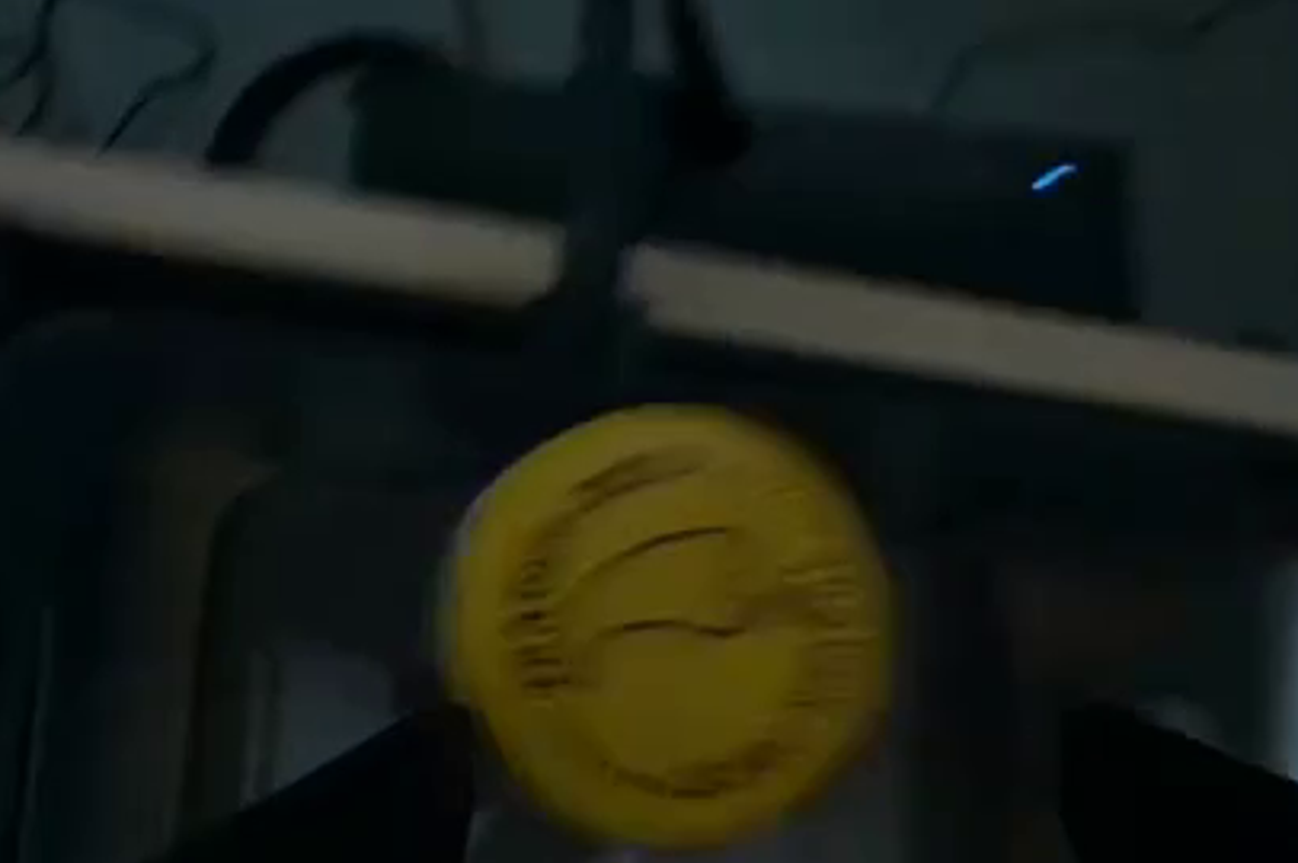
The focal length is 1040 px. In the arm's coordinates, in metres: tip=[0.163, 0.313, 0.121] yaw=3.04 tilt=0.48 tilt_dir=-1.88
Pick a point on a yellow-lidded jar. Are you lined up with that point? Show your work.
Yellow-lidded jar: pixel (672, 621)
Going straight down, the gripper lands at: (762, 756)
Error right in the picture ≈ -0.010 m
Error up in the picture ≈ 0.015 m
Picture right, in the arm's axes = (cos(yaw), sin(yaw)) = (cos(3.04), sin(3.04)) = (-0.995, 0.101)
Picture up, in the arm's axes = (-sin(yaw), cos(yaw)) = (-0.101, -0.995)
Move = error right · picture right + error up · picture up = -0.010 · (-0.995, 0.101) + 0.015 · (-0.101, -0.995) = (0.008, -0.016) m
New position = tip + move = (0.163, 0.313) + (0.008, -0.016) = (0.171, 0.297) m
Distance to move = √(0.008² + (-0.016)²) = 0.018 m
Lined up (within 0.02 m)? 0.018 < 0.02, so yes
